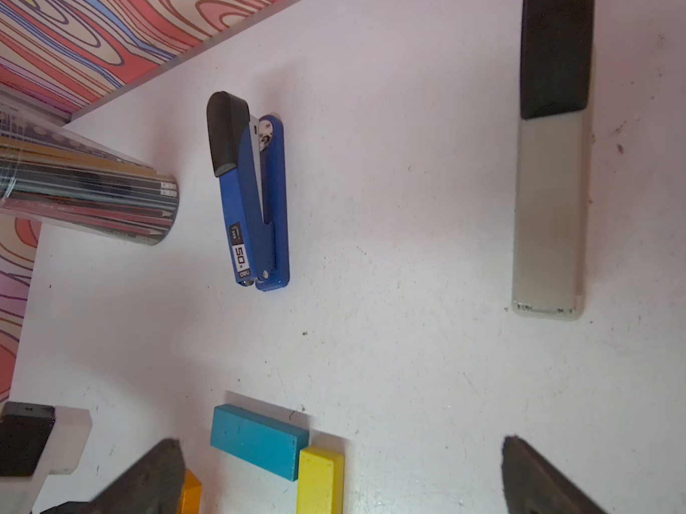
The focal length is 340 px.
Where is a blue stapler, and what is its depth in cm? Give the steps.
Position in the image: (246, 139)
Edge pixels: (221, 193), (285, 187)
Apparent span = √((285 - 221)² + (193 - 187)²) = 64 px
Real span ≈ 5.5 cm
Depth = focal length × real span / apparent span = 340 × 5.5 / 64 = 29.2 cm
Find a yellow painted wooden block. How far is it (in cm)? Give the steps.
Position in the image: (322, 463)
Edge pixels: (297, 506), (341, 508)
Apparent span = √((341 - 297)² + (508 - 506)²) = 44 px
Real span ≈ 3.1 cm
Depth = focal length × real span / apparent span = 340 × 3.1 / 44 = 24.0 cm
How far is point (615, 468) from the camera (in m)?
0.164
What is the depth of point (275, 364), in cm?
28.1
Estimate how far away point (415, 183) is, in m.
0.243
